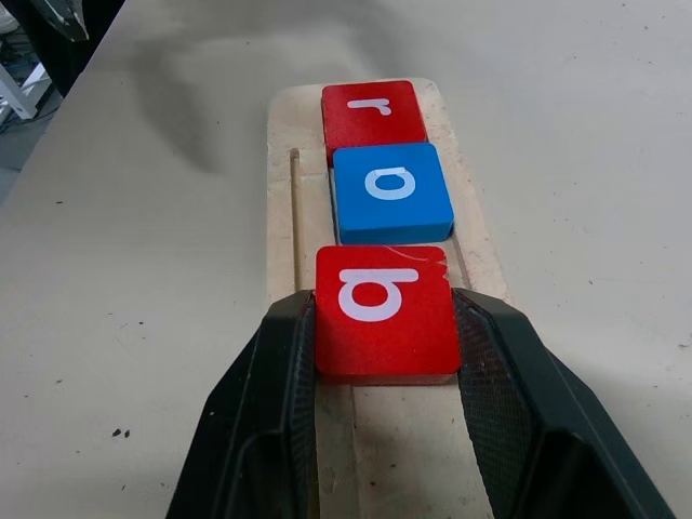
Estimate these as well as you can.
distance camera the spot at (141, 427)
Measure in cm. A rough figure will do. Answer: Maybe 10 cm.
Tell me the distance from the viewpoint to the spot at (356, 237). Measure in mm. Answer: I'd estimate 112 mm.
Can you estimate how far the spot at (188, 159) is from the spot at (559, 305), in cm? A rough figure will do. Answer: 12 cm or so.
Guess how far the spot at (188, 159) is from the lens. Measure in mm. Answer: Around 144 mm.
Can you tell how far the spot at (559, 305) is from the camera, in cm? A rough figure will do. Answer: That's 11 cm.
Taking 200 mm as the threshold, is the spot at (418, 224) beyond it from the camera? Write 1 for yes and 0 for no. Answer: 0
